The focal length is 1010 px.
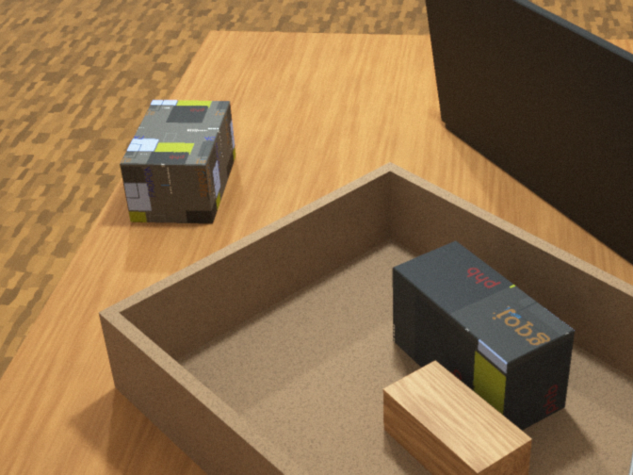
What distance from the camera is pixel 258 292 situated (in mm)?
836

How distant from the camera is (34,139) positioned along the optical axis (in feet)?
9.336

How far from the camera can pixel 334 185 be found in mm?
1012

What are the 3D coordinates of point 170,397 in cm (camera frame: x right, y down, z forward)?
(-10.1, 11.1, 70.0)

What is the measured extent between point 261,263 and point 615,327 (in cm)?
28.1

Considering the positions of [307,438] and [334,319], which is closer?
[307,438]

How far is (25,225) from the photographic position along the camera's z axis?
248.4 centimetres

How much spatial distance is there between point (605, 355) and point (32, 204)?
2030mm

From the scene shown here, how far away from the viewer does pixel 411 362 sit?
788 mm

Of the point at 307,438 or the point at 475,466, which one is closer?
the point at 475,466

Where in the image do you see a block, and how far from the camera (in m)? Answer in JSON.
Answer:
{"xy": [452, 426], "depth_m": 0.676}

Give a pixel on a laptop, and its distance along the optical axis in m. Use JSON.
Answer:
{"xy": [585, 130], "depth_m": 0.851}

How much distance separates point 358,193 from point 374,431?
8.89 inches

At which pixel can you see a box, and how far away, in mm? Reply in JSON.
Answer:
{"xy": [482, 333], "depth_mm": 698}

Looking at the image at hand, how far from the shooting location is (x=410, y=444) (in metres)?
0.705

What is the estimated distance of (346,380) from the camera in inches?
30.51

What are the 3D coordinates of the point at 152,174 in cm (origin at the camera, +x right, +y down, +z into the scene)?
(-15.3, -5.8, 94.0)

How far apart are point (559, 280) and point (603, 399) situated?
0.313ft

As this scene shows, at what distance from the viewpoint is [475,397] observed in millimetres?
697

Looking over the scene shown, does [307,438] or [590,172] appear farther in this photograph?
[590,172]
